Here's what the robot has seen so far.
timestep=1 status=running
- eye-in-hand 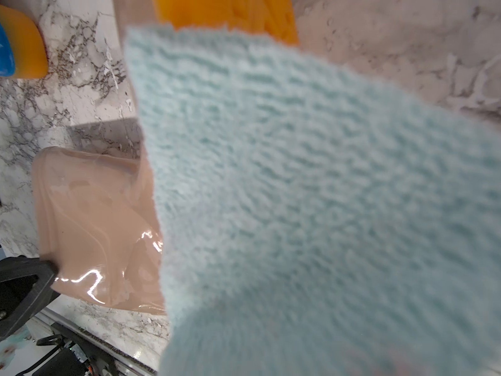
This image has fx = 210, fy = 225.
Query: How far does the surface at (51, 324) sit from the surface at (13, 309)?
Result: The 3D distance between the surface at (13, 309) and the surface at (51, 324) comes to 32.8 cm.
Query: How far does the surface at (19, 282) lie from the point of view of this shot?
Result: From the viewpoint of this photo, the surface at (19, 282) is 20.8 cm away.
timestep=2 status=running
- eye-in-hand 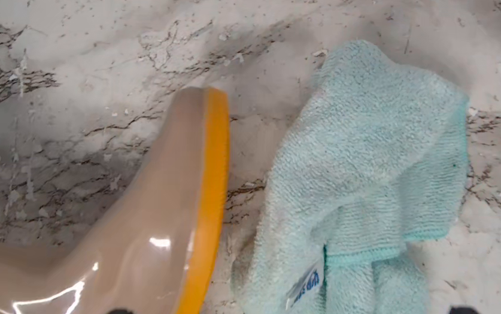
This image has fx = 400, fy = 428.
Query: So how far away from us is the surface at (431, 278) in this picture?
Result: By my estimate, the surface at (431, 278) is 26.3 cm from the camera.
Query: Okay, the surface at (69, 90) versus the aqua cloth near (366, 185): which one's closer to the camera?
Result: Weighing the surface at (69, 90) against the aqua cloth near (366, 185) for camera distance, the nearer is the aqua cloth near (366, 185).
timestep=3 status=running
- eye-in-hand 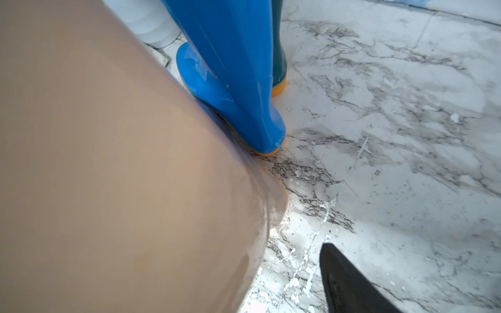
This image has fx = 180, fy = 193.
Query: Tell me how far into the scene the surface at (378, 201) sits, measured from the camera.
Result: The camera sees the surface at (378, 201) at a depth of 20.9 cm.
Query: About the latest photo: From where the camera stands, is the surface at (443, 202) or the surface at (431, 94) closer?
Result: In the comparison between the surface at (443, 202) and the surface at (431, 94), the closer to the camera is the surface at (443, 202).
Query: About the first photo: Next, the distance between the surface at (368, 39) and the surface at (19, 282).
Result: Going straight from the surface at (368, 39) to the surface at (19, 282) covers 34.1 cm.
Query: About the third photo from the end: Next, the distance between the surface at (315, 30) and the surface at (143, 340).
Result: The straight-line distance between the surface at (315, 30) and the surface at (143, 340) is 38.5 cm.
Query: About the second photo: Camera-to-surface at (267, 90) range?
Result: The image puts the surface at (267, 90) at a depth of 28.9 cm.
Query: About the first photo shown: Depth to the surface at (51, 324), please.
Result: By my estimate, the surface at (51, 324) is 42.8 cm from the camera.
